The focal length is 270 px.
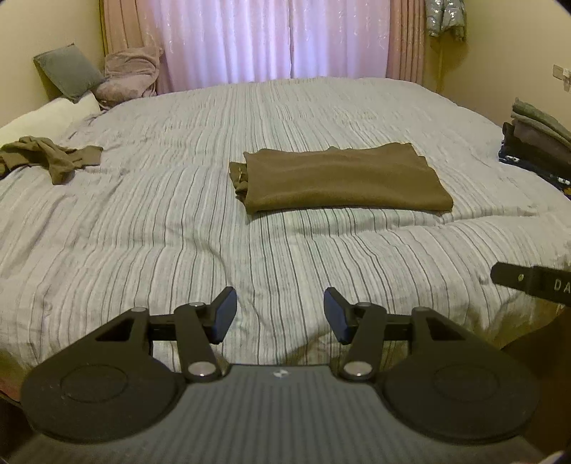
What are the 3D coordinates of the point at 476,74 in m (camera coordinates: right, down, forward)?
(1.250, -1.058, 1.166)

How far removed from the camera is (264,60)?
4.202 ft

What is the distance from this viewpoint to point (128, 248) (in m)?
0.349

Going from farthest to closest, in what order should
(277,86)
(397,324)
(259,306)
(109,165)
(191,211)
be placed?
(277,86)
(109,165)
(191,211)
(259,306)
(397,324)

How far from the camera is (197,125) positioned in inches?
29.57

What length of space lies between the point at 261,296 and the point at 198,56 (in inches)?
59.17

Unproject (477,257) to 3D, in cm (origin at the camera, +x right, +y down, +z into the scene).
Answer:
(28.0, 3.1, 31.6)

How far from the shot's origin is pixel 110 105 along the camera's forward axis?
1.115 metres

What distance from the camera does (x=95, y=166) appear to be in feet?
1.831

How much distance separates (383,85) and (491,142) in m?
0.668

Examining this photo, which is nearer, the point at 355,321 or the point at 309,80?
the point at 355,321

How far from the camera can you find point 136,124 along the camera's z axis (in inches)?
32.12

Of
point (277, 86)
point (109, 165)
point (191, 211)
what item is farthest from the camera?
point (277, 86)

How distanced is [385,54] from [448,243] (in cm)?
152.3

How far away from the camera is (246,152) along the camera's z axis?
0.573 m

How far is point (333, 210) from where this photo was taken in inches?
15.08

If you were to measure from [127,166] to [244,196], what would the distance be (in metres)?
0.373

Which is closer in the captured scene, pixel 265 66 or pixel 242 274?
pixel 242 274

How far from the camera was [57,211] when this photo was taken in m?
0.407

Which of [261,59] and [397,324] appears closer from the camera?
[397,324]

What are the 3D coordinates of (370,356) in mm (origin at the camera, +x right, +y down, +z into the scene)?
(23, 33, 66)

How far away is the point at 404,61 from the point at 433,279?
1647 millimetres

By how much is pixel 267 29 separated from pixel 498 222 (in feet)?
4.790
